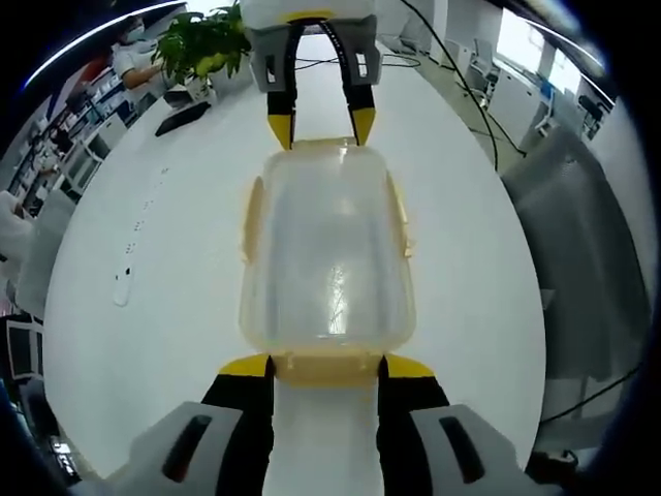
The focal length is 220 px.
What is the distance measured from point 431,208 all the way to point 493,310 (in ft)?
0.463

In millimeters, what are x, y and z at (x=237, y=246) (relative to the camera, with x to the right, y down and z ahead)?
(-100, -11, 231)

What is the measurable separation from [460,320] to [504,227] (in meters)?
0.155

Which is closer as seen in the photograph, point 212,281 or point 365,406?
point 365,406

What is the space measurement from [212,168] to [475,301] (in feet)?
1.317

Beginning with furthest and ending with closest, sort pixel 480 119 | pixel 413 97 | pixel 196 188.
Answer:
pixel 480 119 → pixel 413 97 → pixel 196 188

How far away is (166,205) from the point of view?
273 mm

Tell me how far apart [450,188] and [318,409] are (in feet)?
0.985

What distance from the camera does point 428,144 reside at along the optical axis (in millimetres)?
292

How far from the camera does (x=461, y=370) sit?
6.33 inches

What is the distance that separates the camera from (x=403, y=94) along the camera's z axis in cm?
37.9

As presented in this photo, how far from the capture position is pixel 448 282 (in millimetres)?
199

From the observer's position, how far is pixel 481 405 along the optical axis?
0.140 m

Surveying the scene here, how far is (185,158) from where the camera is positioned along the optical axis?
12.67 inches

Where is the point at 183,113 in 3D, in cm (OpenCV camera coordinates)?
(-40.4, -40.4, 41.7)

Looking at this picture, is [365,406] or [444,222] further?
[444,222]

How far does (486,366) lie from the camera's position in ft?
0.517

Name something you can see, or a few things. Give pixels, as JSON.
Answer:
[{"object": "clear rectangular plastic food container", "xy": [328, 259]}]
